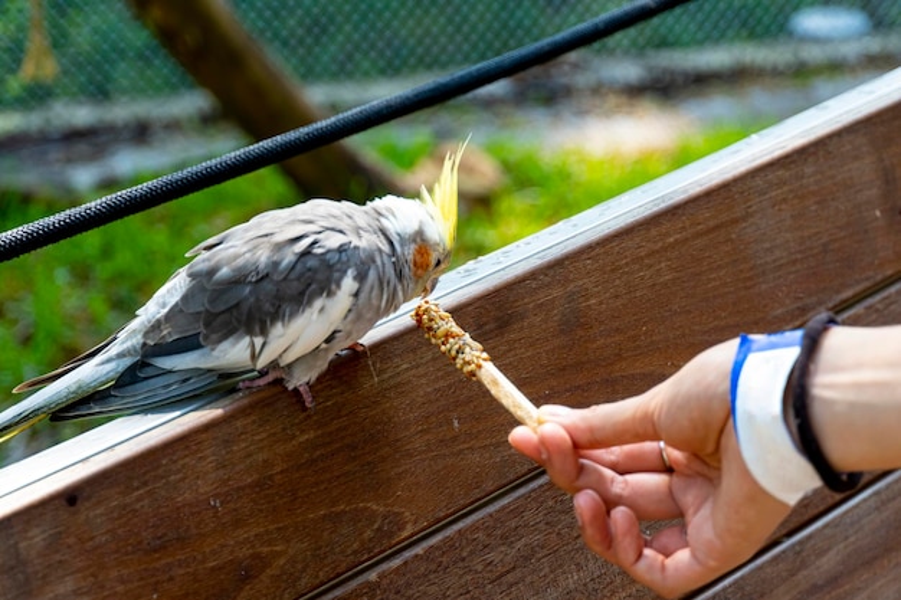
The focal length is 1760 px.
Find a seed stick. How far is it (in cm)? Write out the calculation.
Position in the image: (472, 360)
Endpoints: (418, 305), (537, 425)
Size in the image = sqrt((537 - 418)^2 + (425 - 305)^2) = 169 px
Physical size ≈ 6.8 cm
Depth = focal length * physical size / size in the image = 1760 * 6.8 / 169 = 70.8 cm
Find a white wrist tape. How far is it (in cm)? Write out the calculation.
Position in the image: (769, 415)
Endpoints: (757, 335), (782, 501)
Size in the image = sqrt((782 - 757)^2 + (501 - 335)^2) = 168 px
Physical size ≈ 5.9 cm
Depth = focal length * physical size / size in the image = 1760 * 5.9 / 168 = 61.8 cm
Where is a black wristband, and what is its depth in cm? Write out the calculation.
Position in the image: (805, 413)
Endpoints: (805, 325), (826, 487)
Size in the image = sqrt((826 - 805)^2 + (487 - 325)^2) = 163 px
Physical size ≈ 5.7 cm
Depth = focal length * physical size / size in the image = 1760 * 5.7 / 163 = 61.5 cm
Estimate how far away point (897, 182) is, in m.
0.89
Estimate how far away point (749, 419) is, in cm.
62.0
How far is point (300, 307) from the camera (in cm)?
76.4
